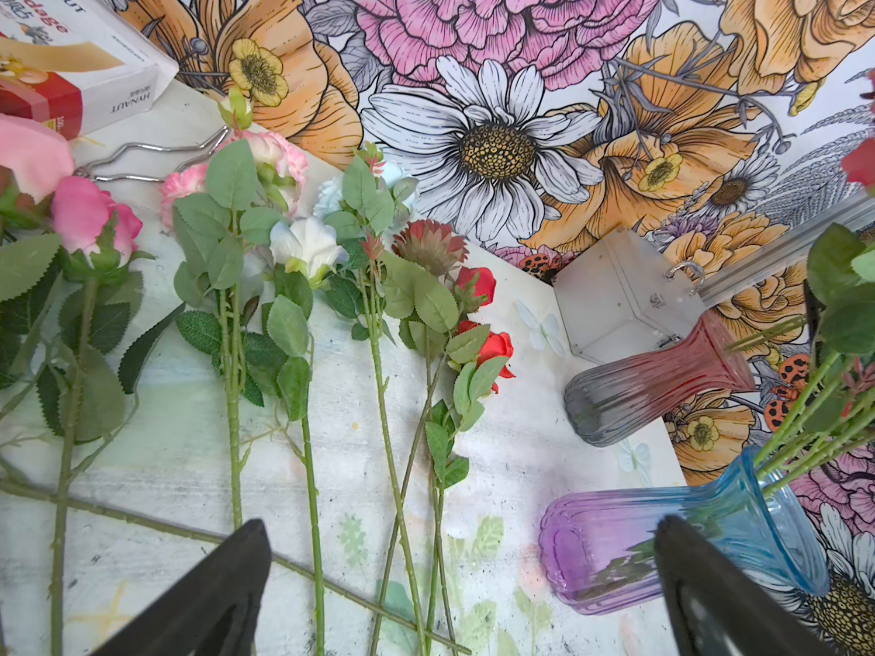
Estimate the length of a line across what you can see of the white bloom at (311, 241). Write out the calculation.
Physical size ≈ 5.1 cm
Edges: (285, 269), (327, 225)
Size in the image = sqrt((327 - 285)^2 + (269 - 225)^2) = 61 px
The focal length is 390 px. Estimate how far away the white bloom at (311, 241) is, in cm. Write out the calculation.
Depth = focal length * physical size / size in the image = 390 * 5.1 / 61 = 32.6 cm
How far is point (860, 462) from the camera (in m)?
0.600
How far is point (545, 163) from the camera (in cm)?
55.3
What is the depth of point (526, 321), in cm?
62.4
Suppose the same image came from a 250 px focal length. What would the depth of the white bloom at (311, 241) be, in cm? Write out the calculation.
Depth = focal length * physical size / size in the image = 250 * 5.1 / 61 = 20.9 cm
